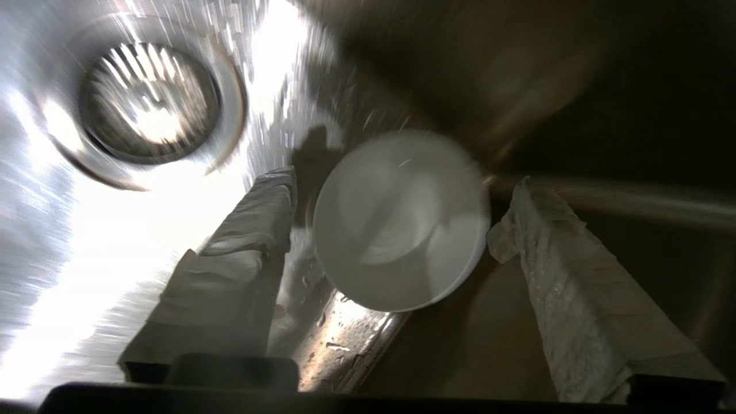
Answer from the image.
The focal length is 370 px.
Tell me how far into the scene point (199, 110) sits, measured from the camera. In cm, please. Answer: around 25.0 centimetres
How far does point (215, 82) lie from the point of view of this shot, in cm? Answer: around 24.7 centimetres
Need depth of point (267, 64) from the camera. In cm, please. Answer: around 25.3 centimetres
